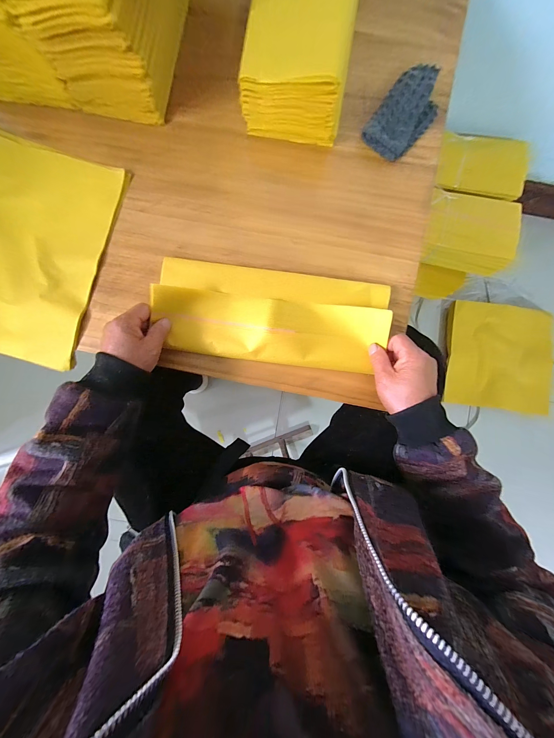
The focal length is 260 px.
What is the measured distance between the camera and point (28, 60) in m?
0.32

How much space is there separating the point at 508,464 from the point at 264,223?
1476 millimetres

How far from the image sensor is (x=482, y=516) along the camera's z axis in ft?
0.85

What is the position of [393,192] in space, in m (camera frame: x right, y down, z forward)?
(0.169, -0.256, 0.376)

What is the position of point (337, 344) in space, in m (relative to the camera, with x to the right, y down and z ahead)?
(0.081, -0.033, 0.348)

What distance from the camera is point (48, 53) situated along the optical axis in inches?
12.31

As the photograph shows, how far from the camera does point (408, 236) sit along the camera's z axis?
1.206 ft

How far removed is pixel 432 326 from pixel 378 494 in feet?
2.50

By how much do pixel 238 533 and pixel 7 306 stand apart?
436 mm

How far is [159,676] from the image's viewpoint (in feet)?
0.41

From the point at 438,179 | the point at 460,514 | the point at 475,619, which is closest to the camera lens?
the point at 475,619

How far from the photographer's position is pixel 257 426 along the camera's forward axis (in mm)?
832

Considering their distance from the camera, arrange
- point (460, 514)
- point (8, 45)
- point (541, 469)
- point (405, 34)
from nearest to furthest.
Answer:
point (460, 514)
point (8, 45)
point (405, 34)
point (541, 469)

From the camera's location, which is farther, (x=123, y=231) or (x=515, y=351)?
(x=515, y=351)

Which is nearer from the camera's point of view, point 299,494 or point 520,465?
point 299,494

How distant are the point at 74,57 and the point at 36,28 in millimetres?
34

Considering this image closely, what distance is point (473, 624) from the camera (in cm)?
17.5

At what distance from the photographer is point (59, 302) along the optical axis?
367mm

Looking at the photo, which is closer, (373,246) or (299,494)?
(299,494)

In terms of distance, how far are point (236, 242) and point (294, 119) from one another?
0.563 ft

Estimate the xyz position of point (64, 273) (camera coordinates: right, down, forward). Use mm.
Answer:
(-303, -136, 371)

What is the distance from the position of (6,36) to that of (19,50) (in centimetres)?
1.2

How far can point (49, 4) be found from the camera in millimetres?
271
